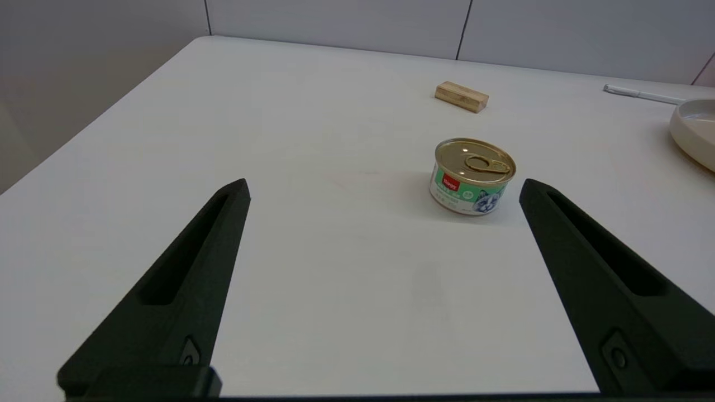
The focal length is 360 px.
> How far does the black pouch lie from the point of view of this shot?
I don't see the black pouch anywhere in the frame.
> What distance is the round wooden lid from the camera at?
The camera can't see the round wooden lid from here.
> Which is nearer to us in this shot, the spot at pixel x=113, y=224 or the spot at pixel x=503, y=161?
Pretty sure it's the spot at pixel x=113, y=224.
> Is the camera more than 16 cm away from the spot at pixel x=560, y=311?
yes
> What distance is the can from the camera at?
I'd estimate 29 cm.
